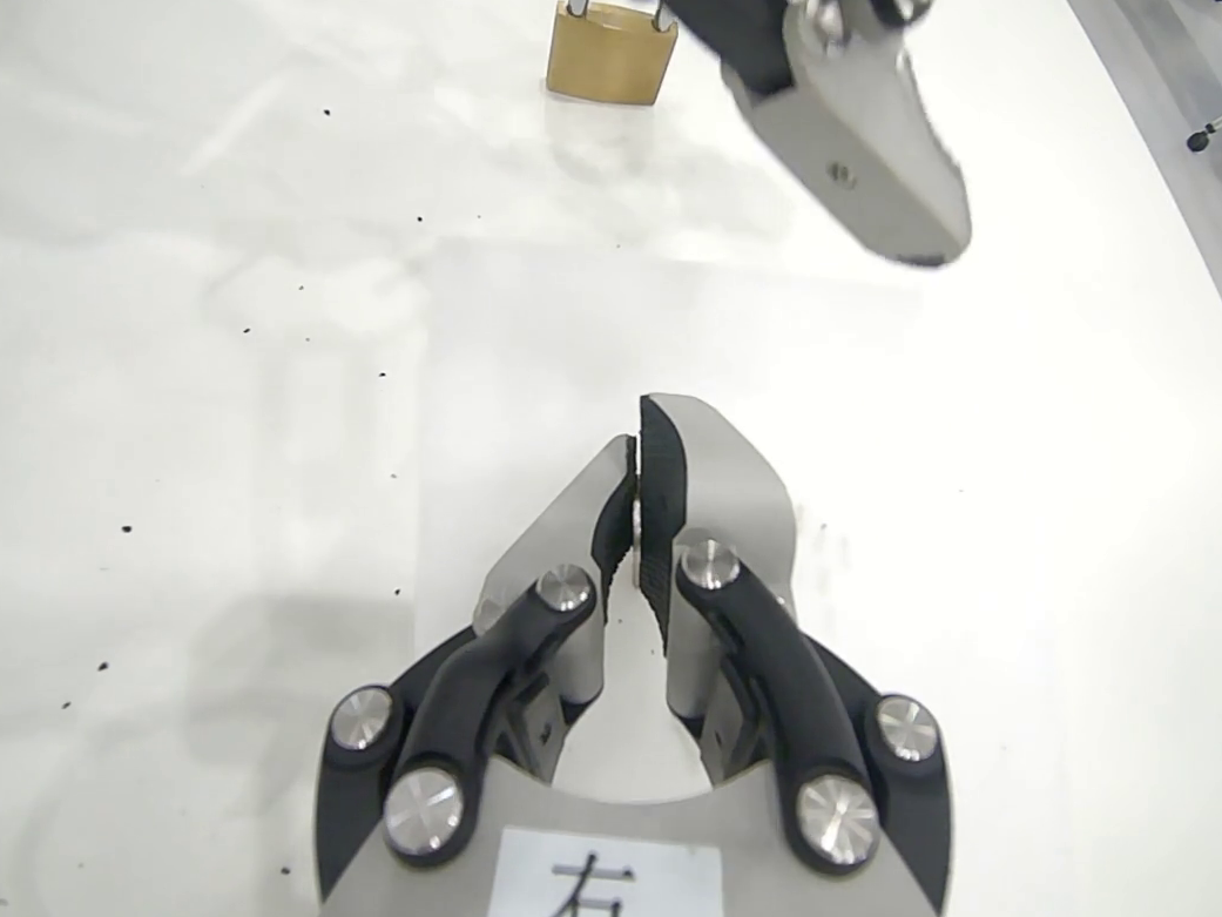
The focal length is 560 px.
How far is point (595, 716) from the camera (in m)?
0.151
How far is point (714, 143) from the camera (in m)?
0.231
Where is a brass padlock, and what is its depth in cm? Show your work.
Location: (608, 56)
Edge pixels: (557, 10), (675, 39)
Size in the image = sqrt((675 - 557)^2 + (39 - 10)^2) = 122 px
Real size ≈ 4.4 cm
Distance from the camera = focal length * real size / size in the image = 560 * 4.4 / 122 = 20.2 cm
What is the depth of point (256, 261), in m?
0.169
